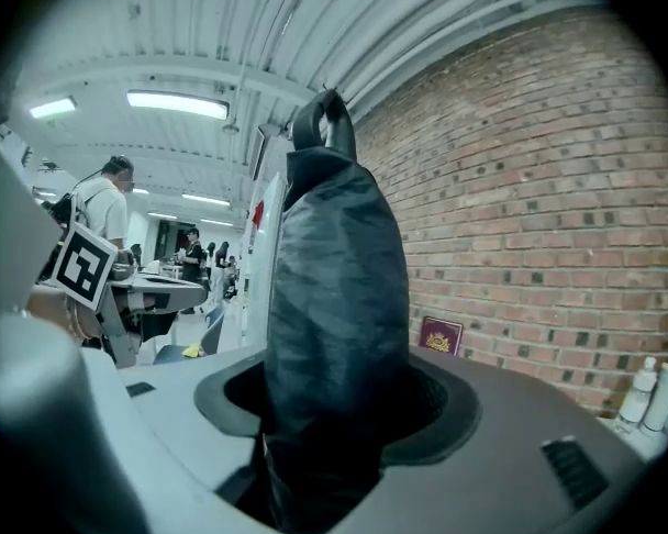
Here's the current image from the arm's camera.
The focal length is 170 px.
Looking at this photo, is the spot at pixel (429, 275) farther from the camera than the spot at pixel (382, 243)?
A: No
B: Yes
B
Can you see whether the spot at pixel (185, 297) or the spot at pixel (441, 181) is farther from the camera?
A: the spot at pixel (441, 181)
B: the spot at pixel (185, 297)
A
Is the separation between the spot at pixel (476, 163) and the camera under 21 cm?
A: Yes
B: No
B
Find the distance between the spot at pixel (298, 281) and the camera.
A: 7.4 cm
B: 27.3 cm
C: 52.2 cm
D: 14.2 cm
A
